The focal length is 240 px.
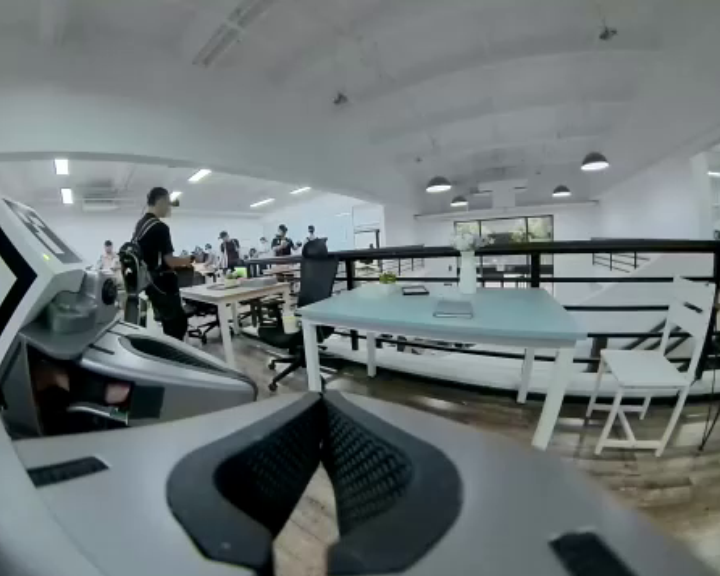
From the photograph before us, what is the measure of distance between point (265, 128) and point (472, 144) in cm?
458.0

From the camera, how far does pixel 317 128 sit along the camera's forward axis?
3460 mm

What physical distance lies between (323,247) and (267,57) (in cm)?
264.1

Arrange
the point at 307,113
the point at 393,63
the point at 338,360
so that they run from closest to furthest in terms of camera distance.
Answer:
the point at 338,360 → the point at 393,63 → the point at 307,113

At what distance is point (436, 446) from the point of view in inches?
2.63

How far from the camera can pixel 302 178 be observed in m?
3.546

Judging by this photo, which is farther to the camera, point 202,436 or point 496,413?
point 496,413

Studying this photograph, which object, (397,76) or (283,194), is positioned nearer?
(397,76)

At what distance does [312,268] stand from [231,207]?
4.314 metres

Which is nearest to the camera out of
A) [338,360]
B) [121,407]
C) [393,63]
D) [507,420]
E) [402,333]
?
[121,407]

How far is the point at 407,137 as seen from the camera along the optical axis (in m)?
4.650

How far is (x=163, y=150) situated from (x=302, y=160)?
2.061 m

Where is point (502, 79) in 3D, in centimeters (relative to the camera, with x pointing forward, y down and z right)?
(289.7, -324.9, 240.8)

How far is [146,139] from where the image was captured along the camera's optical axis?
1.656 meters

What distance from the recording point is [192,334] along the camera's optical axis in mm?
2864

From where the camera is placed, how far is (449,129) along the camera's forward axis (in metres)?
4.412

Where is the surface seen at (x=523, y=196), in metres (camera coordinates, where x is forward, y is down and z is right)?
(5.824, -2.401, 4.502)

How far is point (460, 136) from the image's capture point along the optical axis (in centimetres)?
464.1

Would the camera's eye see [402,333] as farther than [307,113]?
No

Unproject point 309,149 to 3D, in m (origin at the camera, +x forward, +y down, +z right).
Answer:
(3.478, -2.220, -0.774)

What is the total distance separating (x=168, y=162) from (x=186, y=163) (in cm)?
20.6

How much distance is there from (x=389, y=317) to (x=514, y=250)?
3.345ft

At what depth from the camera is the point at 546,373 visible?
150.7 centimetres
